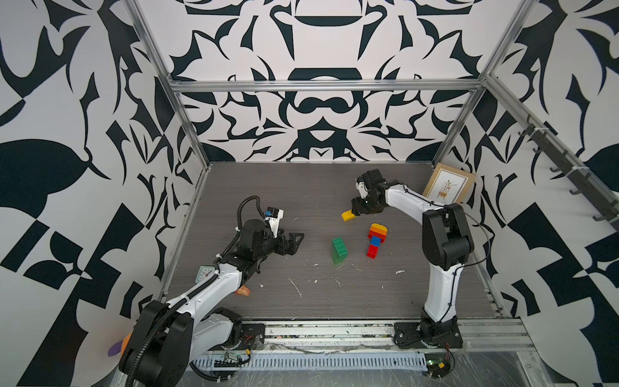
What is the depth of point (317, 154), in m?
1.24
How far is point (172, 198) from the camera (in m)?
1.00
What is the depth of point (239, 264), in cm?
62.0
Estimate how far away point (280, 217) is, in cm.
77.1
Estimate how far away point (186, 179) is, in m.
1.11
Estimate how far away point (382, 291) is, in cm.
84.9
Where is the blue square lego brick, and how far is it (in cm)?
(374, 242), 96.3 cm
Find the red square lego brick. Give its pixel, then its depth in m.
(372, 252), 0.906 m
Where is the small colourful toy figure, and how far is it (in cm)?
(243, 290), 82.3 cm
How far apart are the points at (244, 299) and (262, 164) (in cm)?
64.0
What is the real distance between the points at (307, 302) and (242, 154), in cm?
76.7
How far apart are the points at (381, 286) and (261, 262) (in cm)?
42.2
